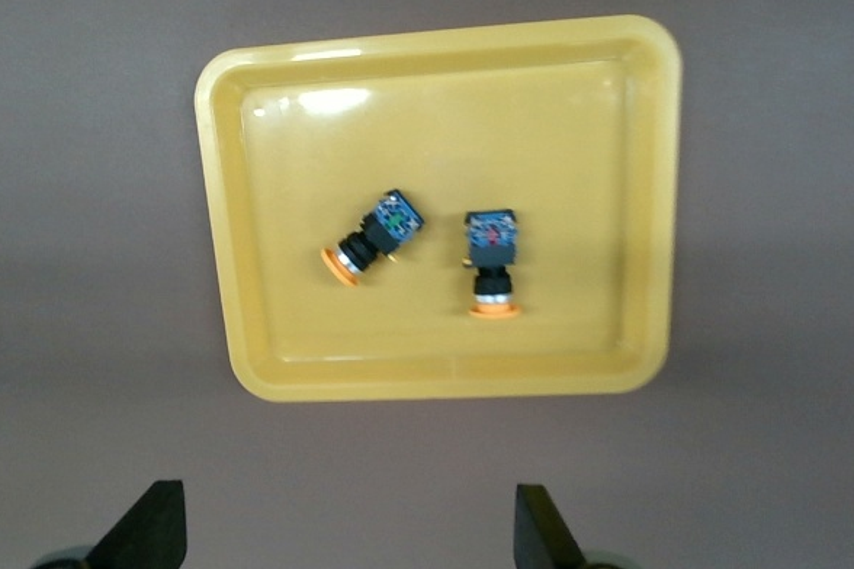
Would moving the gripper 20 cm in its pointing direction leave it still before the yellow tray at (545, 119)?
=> yes
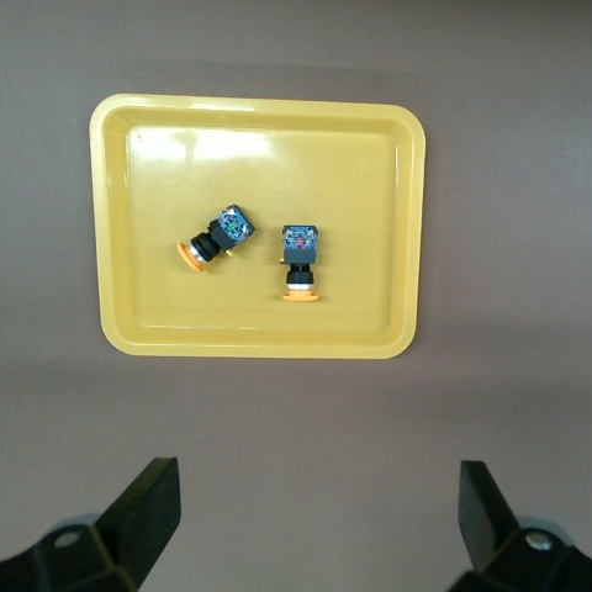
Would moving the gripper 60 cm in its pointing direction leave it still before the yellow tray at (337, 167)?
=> no
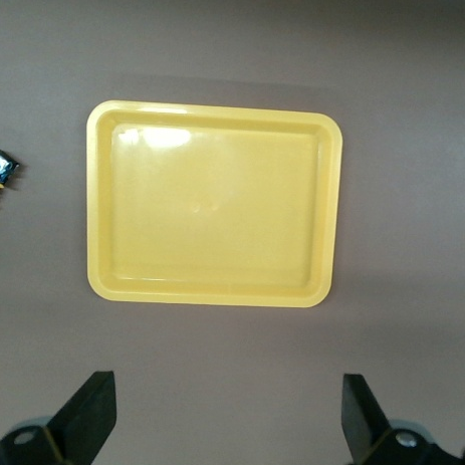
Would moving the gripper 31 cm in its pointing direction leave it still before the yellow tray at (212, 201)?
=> yes
